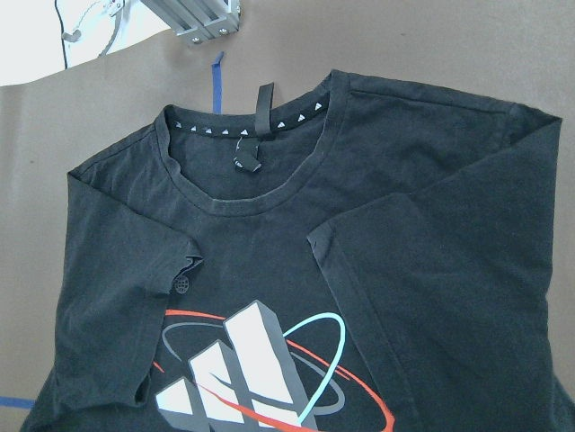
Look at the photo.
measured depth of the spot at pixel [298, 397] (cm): 33.1
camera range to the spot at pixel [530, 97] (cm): 30.4
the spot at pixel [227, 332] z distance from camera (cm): 36.6
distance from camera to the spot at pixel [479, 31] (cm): 32.7
